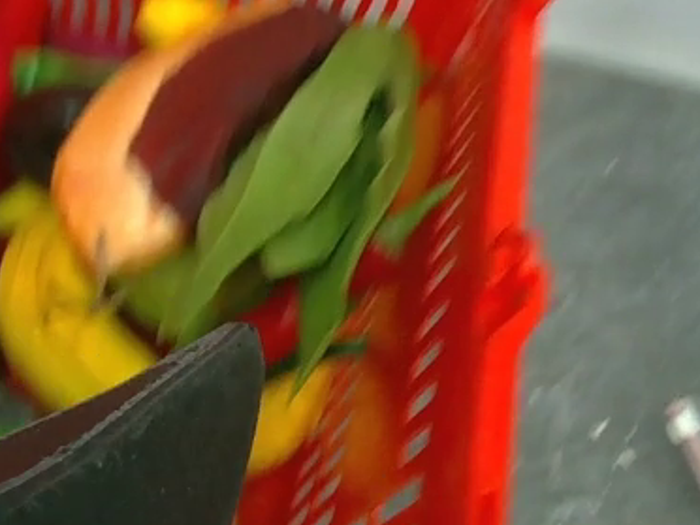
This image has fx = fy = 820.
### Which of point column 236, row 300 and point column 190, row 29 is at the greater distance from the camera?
point column 190, row 29

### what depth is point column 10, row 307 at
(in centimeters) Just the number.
40.3

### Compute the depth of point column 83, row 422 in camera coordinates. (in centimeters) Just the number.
10.6

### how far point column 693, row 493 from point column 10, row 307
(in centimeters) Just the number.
39.6

